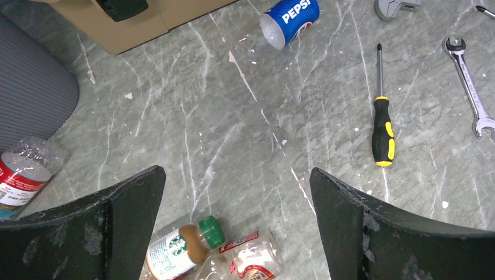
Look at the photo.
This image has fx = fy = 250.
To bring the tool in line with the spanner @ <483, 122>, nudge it right.
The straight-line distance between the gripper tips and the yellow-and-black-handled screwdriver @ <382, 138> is 28.1 cm.
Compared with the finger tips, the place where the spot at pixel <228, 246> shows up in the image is lower.
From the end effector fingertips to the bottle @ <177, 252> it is 21.0 cm.
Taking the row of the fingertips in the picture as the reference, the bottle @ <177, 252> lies below it.
